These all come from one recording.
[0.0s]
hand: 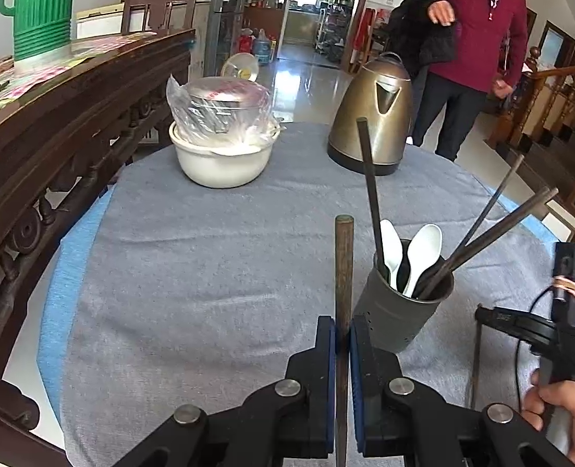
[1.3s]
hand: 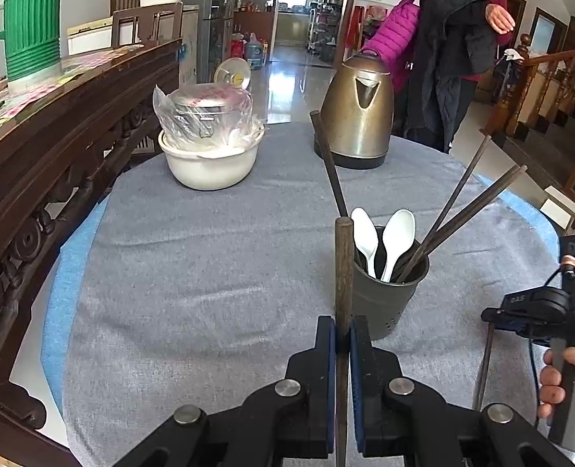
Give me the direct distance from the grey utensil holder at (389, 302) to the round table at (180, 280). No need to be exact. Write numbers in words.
Ten inches
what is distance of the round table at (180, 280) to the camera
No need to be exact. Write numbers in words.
Fifteen inches
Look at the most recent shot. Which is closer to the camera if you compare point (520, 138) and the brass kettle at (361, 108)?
The brass kettle at (361, 108)
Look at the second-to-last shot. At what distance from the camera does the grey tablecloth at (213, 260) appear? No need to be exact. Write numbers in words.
Fifteen inches
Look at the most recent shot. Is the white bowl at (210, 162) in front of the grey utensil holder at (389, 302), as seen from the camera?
No
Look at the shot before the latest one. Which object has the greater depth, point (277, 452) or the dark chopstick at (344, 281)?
The dark chopstick at (344, 281)
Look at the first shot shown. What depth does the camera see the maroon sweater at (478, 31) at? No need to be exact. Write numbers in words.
Thirty-four inches
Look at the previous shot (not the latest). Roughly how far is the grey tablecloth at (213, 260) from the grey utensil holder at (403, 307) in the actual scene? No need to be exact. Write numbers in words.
Nine inches
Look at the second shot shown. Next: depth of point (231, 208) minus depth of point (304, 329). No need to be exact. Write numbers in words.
Six inches
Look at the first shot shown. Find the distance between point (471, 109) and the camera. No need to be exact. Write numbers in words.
Forty-four inches
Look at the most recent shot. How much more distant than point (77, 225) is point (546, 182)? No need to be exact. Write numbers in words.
Fifty-nine inches
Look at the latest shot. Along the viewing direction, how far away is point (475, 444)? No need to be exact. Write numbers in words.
Two inches
